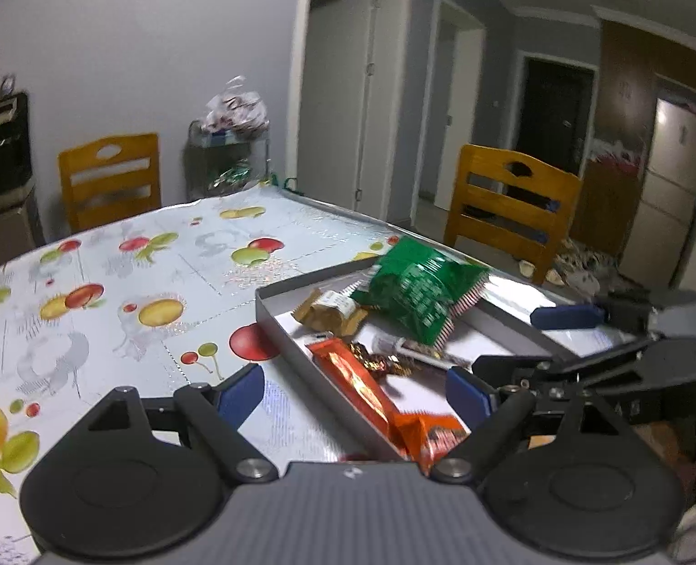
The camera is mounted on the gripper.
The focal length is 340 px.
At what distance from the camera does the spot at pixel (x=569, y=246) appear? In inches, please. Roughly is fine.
103 inches.
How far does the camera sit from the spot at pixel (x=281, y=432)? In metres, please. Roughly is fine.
0.23 metres.
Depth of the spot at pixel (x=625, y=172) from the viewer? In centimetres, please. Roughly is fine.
225 centimetres.
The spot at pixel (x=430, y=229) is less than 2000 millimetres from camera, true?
No.
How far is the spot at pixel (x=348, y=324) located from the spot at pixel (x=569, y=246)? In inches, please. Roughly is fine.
122 inches.
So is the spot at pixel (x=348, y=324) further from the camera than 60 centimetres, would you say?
No.
